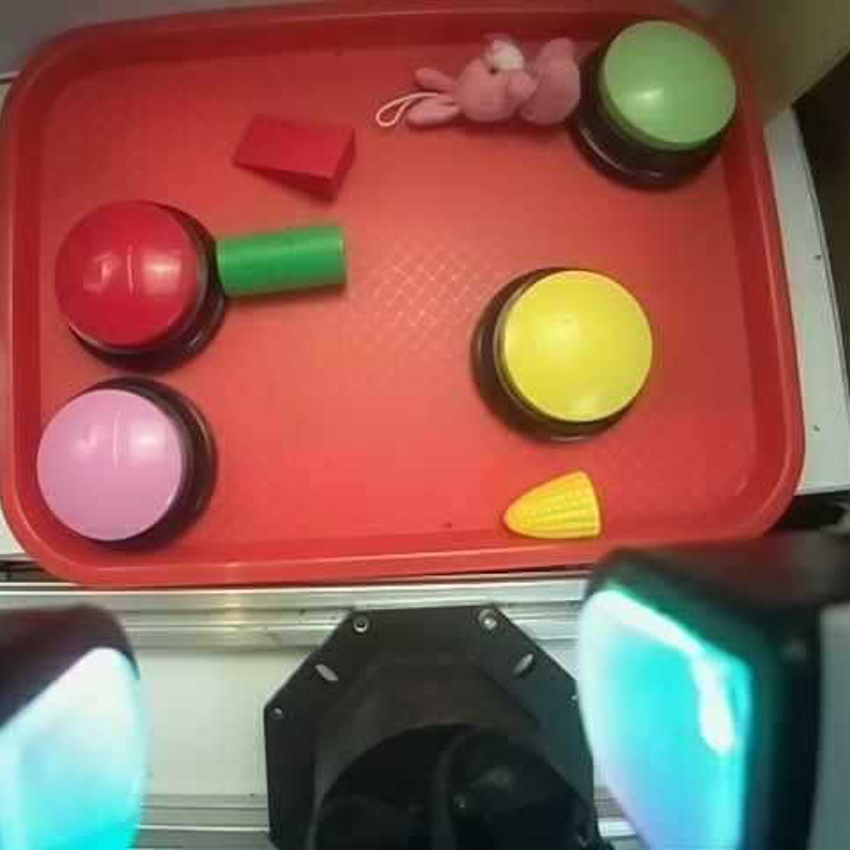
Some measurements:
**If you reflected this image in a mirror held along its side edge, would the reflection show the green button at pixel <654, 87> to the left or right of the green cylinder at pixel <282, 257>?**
left

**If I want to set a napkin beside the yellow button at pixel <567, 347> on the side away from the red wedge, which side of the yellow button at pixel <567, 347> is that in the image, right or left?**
right

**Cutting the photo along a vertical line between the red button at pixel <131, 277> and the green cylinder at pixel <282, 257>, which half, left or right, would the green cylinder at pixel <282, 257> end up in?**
right

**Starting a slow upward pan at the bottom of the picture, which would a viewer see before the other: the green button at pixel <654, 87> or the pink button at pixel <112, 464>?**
the pink button

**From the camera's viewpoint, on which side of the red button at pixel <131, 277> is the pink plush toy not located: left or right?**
left

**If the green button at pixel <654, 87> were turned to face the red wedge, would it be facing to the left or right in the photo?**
left

